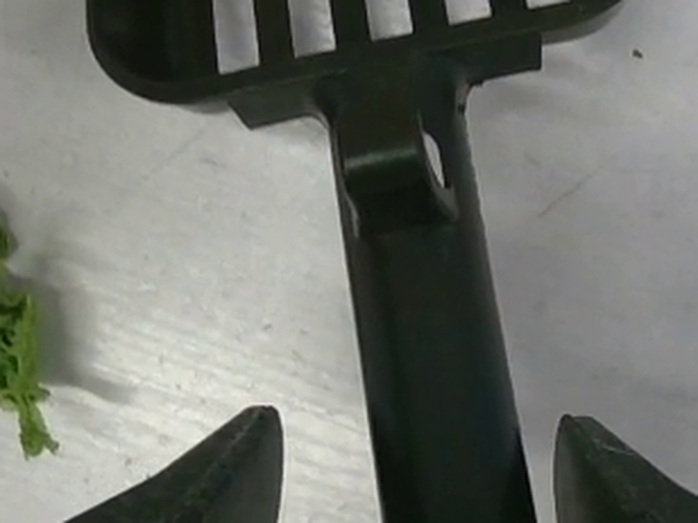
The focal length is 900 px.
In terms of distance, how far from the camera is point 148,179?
0.697ft

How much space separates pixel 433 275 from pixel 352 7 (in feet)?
0.27

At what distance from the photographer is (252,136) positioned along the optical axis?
0.21 m

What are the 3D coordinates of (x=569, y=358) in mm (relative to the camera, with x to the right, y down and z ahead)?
(51, 23, 202)

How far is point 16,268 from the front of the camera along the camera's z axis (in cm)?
22.0

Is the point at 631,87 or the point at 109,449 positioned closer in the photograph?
the point at 631,87

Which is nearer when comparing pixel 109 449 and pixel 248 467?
pixel 248 467

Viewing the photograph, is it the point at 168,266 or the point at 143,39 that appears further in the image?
the point at 168,266

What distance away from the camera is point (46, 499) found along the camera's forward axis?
22.6 cm

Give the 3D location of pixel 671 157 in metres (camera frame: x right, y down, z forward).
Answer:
(0.072, -0.023, 0.194)

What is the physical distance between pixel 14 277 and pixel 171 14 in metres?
0.07

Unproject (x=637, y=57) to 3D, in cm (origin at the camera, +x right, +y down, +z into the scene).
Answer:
(6.3, -4.5, 19.3)

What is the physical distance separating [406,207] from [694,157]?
9.5 cm

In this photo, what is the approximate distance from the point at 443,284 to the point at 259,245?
8.7cm

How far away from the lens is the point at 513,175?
0.20m

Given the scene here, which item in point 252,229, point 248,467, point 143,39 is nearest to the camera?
point 248,467

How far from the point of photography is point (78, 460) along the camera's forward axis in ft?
0.73

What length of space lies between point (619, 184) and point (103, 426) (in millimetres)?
136

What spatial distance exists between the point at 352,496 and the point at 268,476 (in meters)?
0.09

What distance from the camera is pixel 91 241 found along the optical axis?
0.22 metres

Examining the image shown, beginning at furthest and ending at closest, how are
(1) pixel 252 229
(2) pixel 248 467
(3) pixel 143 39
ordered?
(1) pixel 252 229
(3) pixel 143 39
(2) pixel 248 467

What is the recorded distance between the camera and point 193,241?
213mm

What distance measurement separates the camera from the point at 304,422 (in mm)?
213
